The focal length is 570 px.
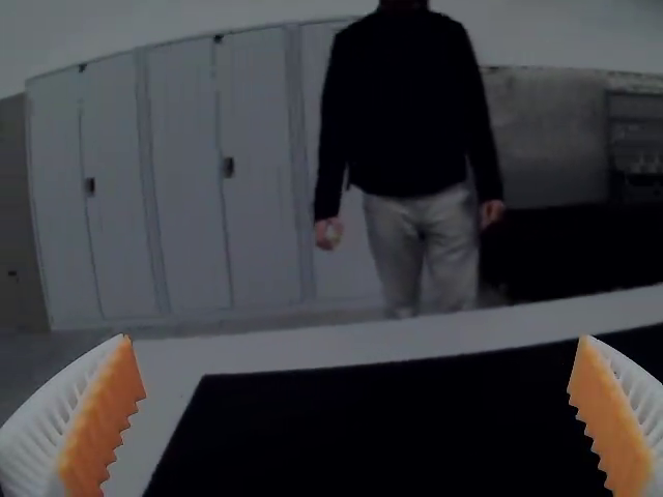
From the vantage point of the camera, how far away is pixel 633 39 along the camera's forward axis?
3.742 meters

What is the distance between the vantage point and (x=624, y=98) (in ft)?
12.503

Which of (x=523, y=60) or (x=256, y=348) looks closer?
(x=256, y=348)

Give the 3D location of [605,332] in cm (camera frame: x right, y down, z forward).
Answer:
(44.8, 13.6, 95.5)

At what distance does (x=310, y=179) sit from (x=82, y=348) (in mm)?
1833

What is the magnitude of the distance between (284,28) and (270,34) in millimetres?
91

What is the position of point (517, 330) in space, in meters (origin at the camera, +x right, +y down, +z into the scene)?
(0.296, 0.136, 1.044)

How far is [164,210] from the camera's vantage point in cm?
341.4

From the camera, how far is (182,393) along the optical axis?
0.873 m

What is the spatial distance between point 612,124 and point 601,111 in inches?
5.36

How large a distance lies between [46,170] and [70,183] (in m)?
0.237

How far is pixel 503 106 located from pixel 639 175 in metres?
1.159

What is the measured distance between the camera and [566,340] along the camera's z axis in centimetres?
93.7

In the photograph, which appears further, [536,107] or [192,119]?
[536,107]

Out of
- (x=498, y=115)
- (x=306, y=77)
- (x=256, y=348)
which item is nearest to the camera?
(x=256, y=348)

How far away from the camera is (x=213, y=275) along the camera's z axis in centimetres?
352.3

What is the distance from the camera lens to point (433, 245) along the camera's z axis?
1.905 m

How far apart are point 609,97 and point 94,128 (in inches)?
145.65

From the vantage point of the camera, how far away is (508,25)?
3.702 metres

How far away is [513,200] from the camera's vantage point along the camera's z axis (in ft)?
12.984

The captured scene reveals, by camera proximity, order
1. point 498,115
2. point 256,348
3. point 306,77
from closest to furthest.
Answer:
1. point 256,348
2. point 306,77
3. point 498,115

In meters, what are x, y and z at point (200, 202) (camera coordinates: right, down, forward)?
(-0.999, -0.351, 3.418)
